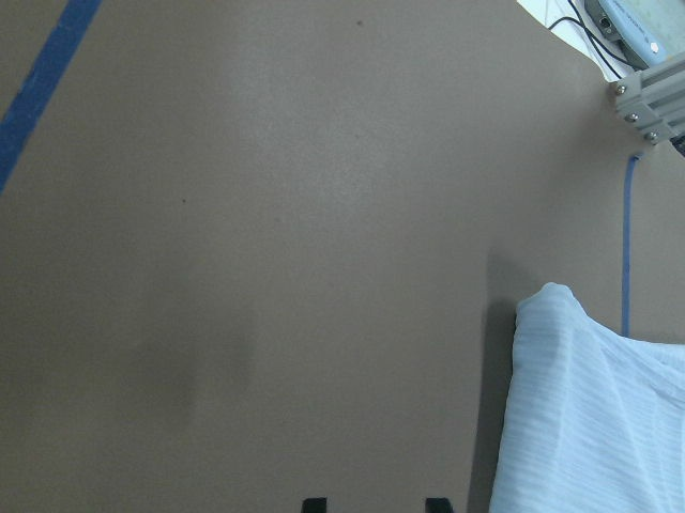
the depth at the surface at (398, 204) (cm)? Leave out the unit.

27.6

Which object, the surface at (663, 196) or the surface at (541, 386), has more distance to the camera?

surface at (663, 196)

For the surface at (28, 420) and the surface at (354, 77), whose distance to the camera is larger?

surface at (354, 77)

How far into the scene is the surface at (315, 157), counting from the camera (cm)? Leave out the unit.

25.1

what is distance of the surface at (13, 133) to the camera
Use cm. Leave out the unit.

17.9

What's the 3D distance the surface at (398, 204) to the surface at (315, 157) (cm)? Leave out the unit.

5.5

